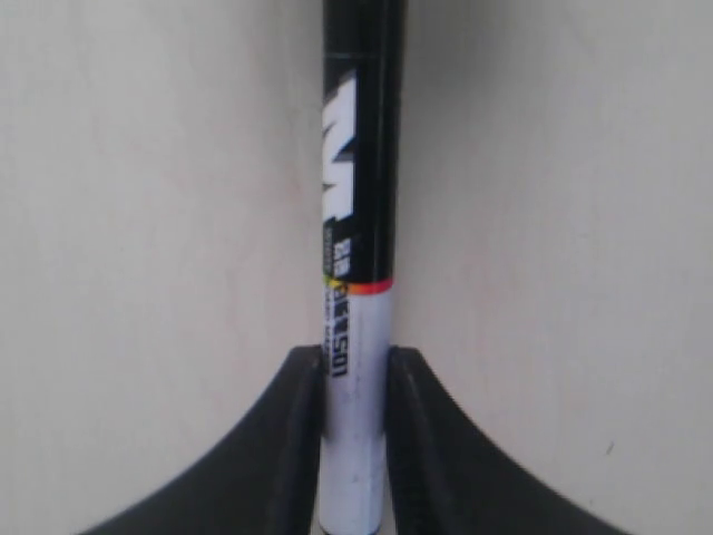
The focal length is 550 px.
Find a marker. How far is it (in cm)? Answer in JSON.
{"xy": [362, 28], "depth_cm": 8.7}
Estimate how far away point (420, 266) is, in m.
0.131
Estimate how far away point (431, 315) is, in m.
0.134
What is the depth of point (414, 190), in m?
0.127
